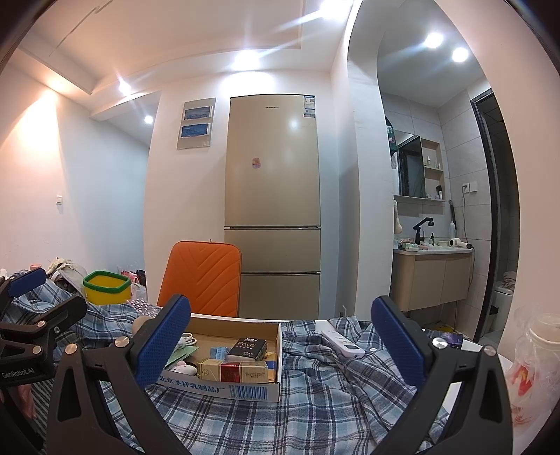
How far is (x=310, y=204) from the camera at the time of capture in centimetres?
113.8

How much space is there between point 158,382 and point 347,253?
140.2cm

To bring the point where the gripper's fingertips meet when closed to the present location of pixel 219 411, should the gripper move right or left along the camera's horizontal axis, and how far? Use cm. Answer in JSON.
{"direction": "left", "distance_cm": 7.7}

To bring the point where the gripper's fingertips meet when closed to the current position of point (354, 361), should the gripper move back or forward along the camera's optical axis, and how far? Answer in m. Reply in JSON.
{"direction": "forward", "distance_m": 0.144}

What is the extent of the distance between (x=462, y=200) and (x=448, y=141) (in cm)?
64.4

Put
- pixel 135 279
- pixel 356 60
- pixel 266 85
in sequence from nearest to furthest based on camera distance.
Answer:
pixel 356 60 < pixel 266 85 < pixel 135 279

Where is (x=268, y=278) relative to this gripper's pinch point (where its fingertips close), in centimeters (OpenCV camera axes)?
(-6.1, 20.3, 101.8)

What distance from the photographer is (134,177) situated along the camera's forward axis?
9.332 ft

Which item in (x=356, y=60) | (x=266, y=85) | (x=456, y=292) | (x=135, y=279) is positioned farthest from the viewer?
(x=135, y=279)

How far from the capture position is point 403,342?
6.8 cm

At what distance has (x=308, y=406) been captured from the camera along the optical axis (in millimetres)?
211

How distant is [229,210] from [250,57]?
1496 mm

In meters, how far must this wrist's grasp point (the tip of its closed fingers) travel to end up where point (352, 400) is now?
0.227

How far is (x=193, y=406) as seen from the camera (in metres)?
0.199

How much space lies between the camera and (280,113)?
1.123 m

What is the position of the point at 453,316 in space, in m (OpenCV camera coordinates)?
(1.662, 0.793, 1.441)

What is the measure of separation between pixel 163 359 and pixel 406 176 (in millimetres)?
1996

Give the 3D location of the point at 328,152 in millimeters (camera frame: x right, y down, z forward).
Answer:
(405, -674, 1657)

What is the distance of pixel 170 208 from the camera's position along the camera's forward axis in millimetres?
1662

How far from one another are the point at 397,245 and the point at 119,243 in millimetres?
3489

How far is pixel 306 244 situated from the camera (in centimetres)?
114.2

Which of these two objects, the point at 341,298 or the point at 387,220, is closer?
the point at 387,220

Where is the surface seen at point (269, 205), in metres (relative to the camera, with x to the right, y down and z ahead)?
(-0.052, -0.151, 1.137)

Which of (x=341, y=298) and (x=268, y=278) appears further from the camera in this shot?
(x=341, y=298)

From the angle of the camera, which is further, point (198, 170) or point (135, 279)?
point (135, 279)

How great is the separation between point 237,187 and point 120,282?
80.2 centimetres

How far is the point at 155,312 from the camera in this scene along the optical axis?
45.8cm
